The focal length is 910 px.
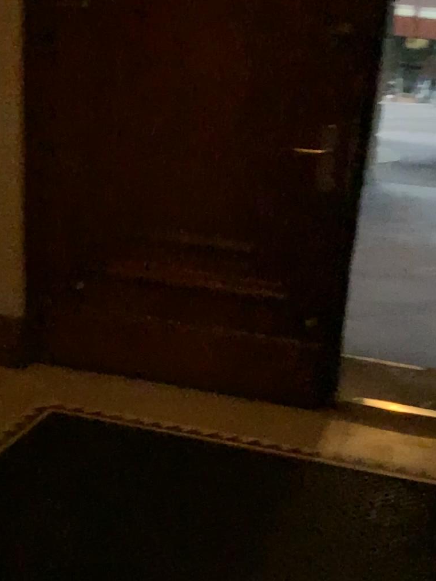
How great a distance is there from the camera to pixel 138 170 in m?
3.67

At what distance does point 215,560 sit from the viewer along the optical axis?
256 cm

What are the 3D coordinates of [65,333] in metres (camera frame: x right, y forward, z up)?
(-0.65, 3.91, -0.18)

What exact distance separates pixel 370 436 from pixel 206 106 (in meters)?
1.41

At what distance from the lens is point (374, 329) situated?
4.65 metres

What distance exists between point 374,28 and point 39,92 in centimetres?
133

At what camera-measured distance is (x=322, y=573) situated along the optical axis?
99.6 inches

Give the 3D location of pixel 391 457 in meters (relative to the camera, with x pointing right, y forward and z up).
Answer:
(0.64, 3.29, -0.62)

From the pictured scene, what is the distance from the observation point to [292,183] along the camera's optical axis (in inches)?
138

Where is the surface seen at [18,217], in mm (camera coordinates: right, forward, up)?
(-817, 3808, 295)

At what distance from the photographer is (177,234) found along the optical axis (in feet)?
12.2

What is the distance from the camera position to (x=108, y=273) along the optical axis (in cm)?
381

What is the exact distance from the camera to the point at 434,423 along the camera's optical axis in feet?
11.7

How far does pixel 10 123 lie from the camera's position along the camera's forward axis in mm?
3727
